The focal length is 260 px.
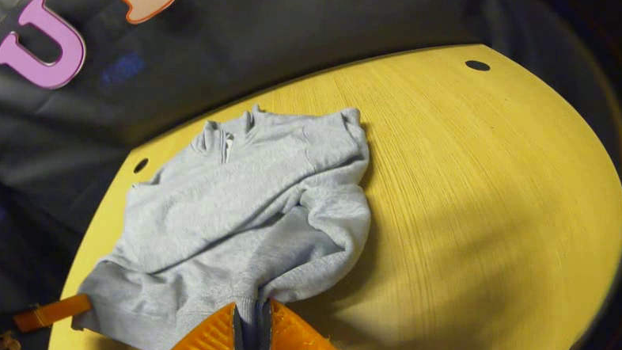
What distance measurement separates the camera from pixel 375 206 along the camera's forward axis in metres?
0.274

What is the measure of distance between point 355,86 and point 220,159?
30.2 cm

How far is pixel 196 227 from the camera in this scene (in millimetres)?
280

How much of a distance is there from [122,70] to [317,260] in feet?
1.998

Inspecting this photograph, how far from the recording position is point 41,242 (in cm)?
51.9

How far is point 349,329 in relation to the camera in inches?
7.27

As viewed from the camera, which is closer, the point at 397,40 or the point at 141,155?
the point at 397,40

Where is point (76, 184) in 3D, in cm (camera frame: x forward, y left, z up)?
(52.5, 69.9, -1.1)

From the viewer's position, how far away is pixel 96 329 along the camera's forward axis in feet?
0.541

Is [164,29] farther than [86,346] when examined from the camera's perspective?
Yes

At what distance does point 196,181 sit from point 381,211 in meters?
0.250

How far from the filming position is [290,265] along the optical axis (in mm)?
167

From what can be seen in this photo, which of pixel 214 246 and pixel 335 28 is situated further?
pixel 335 28

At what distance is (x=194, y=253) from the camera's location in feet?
0.864

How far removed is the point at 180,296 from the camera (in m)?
0.222

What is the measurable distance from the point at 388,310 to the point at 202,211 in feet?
0.812

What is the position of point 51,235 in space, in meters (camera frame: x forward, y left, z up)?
(0.542, 0.945, -0.231)

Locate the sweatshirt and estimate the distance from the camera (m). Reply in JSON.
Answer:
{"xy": [244, 218], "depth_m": 0.266}
